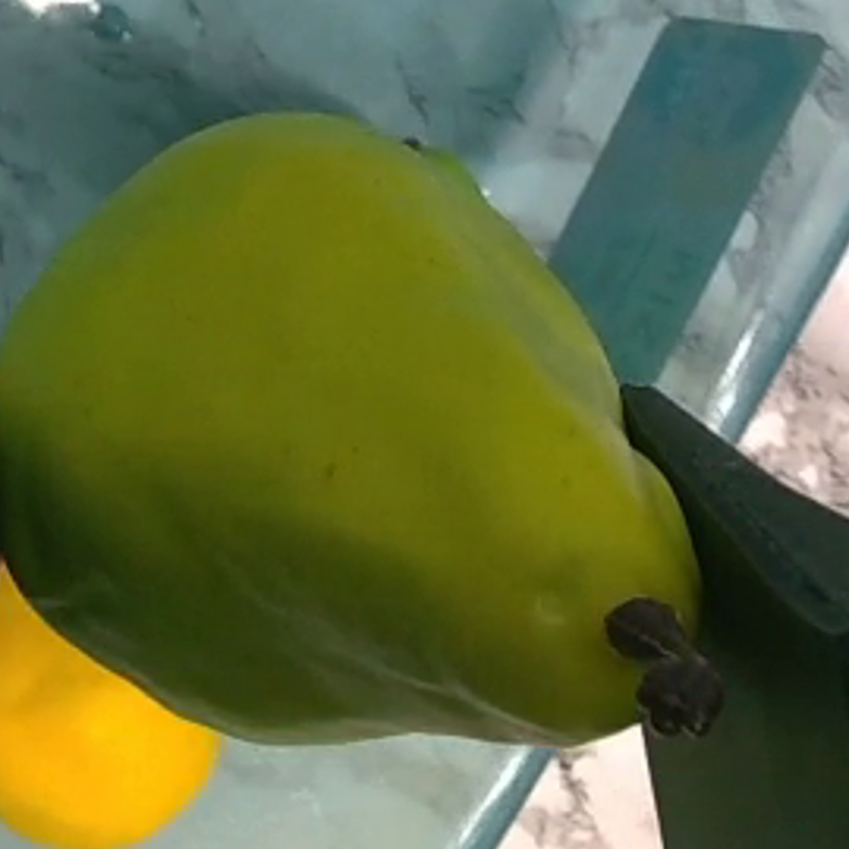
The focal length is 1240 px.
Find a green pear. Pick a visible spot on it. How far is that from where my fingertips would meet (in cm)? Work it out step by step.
Where the fingertips would meet: at (314, 415), depth ≈ 14.9 cm
Green pear: at (331, 438), depth ≈ 10.5 cm
Ahead = object depth - fingertip depth = 10.5 - 14.9 = -4.4 cm
Right of the fingertips ≈ 0.3 cm
Down from the fingertips ≈ -0.4 cm
Total distance = √(ahead² + right² + down²) = √((-4.4)² + 0.3² + (-0.4)²) = 4.4 cm
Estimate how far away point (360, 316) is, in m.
0.11
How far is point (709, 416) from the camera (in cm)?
33.3
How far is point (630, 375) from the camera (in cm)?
23.9
